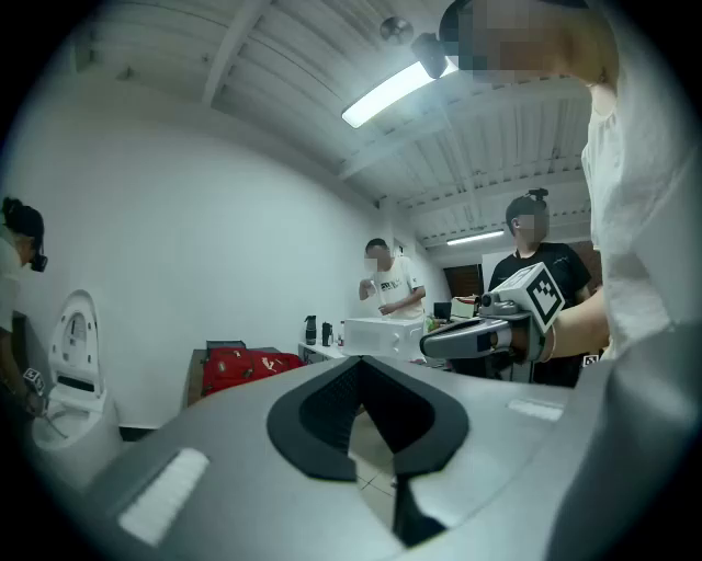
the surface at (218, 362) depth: 0.5 m
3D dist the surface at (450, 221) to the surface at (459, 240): 0.5 m
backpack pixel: (241, 368)
